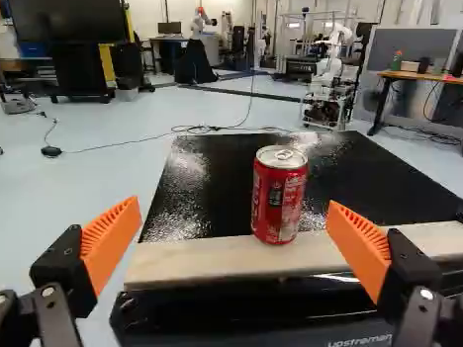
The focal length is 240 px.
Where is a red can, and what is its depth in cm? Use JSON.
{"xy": [281, 200], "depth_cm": 24.0}
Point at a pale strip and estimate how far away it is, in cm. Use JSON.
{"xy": [198, 263], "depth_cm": 25.0}
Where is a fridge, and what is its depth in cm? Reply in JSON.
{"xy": [251, 334], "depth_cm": 21.7}
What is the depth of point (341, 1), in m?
6.97
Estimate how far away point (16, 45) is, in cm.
400.7
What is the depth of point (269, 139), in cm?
56.2
